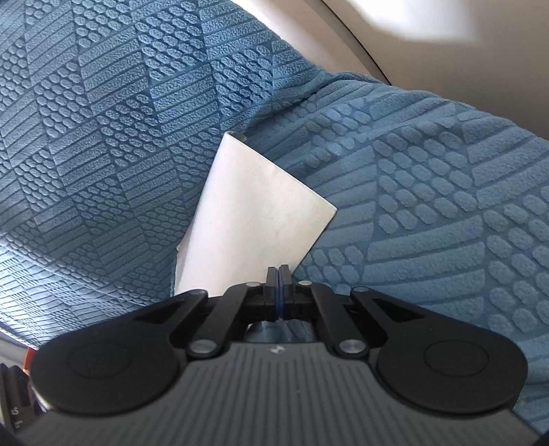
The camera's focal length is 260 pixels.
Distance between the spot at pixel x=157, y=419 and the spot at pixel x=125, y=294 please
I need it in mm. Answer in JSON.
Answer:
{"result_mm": 274}
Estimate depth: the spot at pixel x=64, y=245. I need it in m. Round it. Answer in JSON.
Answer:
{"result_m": 0.20}
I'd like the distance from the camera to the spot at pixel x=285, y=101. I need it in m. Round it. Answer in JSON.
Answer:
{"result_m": 0.23}
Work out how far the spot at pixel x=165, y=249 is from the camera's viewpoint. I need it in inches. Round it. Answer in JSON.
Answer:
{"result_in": 10}
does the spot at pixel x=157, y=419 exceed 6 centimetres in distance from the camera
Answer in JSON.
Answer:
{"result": false}
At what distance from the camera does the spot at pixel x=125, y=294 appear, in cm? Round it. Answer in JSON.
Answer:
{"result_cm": 25}
